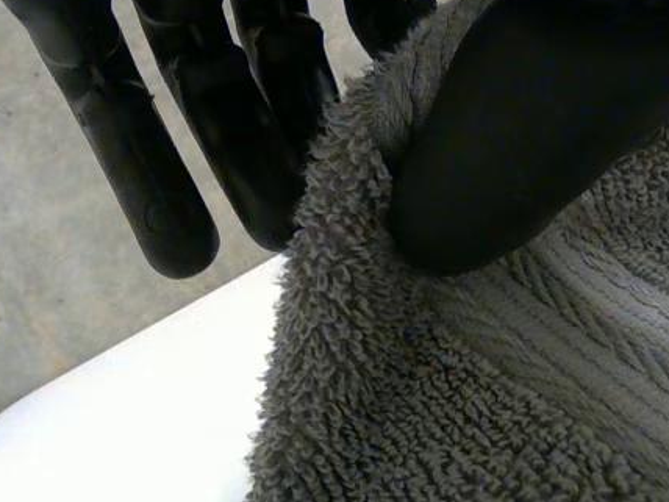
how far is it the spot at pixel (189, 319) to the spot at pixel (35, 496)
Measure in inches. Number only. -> 7.4
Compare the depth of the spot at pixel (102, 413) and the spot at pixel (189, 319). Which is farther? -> spot at pixel (189, 319)
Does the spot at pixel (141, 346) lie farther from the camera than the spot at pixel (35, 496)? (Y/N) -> Y.
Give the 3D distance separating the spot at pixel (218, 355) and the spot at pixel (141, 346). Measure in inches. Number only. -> 5.1
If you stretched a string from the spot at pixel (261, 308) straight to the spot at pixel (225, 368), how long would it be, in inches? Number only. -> 3.0
